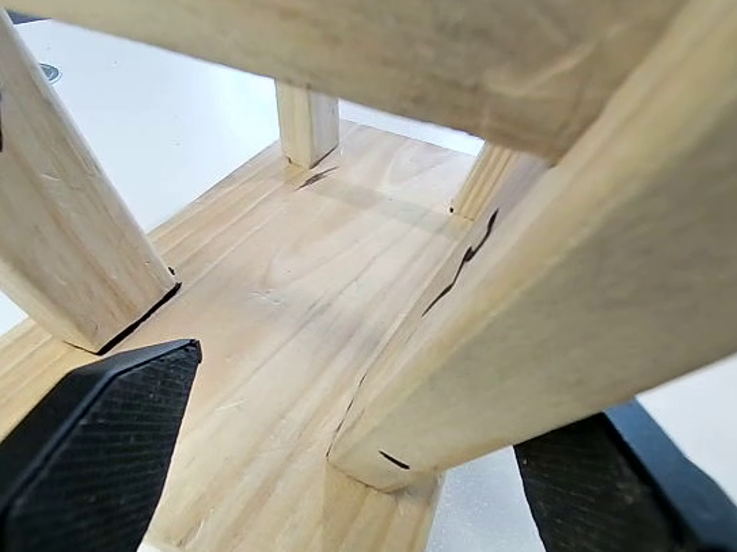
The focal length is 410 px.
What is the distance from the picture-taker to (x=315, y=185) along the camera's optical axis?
227mm

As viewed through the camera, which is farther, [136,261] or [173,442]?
[136,261]

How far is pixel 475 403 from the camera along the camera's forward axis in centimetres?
6.5

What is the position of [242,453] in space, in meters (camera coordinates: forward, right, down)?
(0.119, -0.038, 0.054)

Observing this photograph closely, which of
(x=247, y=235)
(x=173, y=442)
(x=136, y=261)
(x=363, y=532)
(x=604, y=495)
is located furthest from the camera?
(x=247, y=235)

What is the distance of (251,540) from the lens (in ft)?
0.339

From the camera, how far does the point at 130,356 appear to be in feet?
0.246

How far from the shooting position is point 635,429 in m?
0.058

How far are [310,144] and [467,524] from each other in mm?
215

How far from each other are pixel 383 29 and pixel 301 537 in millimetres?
115

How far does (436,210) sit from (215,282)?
122 mm

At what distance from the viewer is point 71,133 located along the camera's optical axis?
11.6 centimetres

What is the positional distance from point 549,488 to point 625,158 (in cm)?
5.7

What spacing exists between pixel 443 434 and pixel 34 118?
13.6cm

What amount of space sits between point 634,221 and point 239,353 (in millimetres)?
130

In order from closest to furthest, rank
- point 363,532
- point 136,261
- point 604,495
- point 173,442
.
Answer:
point 604,495 → point 173,442 → point 363,532 → point 136,261

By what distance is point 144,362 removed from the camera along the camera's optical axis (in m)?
0.073

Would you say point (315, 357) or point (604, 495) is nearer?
point (604, 495)

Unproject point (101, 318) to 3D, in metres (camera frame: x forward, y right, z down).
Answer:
(0.133, -0.088, 0.014)

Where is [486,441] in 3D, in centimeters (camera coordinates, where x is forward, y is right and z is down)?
(7.3, 2.1, 3.0)

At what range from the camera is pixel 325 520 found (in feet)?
0.357

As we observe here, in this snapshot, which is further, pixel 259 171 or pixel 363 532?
pixel 259 171

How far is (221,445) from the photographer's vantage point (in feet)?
0.395
